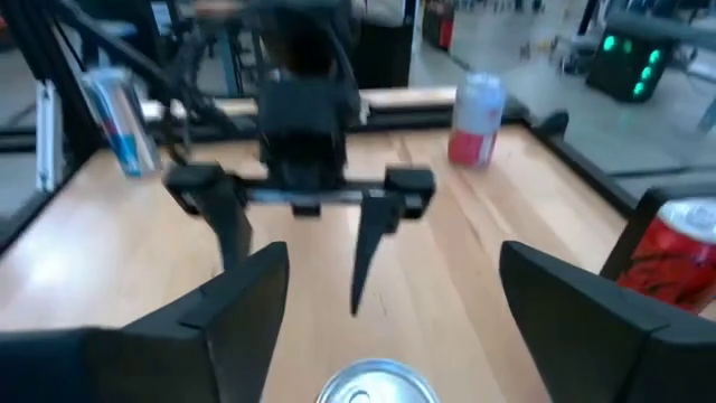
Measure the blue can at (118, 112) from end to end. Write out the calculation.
Real span ≈ 14.3 cm
Edges: (101, 68), (142, 176)
Span in the image = √((142 − 101)² + (176 − 68)²) = 116 px
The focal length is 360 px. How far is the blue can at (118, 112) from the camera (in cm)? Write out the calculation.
Depth = focal length × real span ÷ span in the image = 360 × 14.3 ÷ 116 = 44.4 cm
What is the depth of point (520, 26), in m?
4.85
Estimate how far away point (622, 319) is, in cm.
6.2
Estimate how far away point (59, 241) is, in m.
0.40
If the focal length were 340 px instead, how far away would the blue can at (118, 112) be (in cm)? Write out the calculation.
Depth = focal length × real span ÷ span in the image = 340 × 14.3 ÷ 116 = 41.9 cm
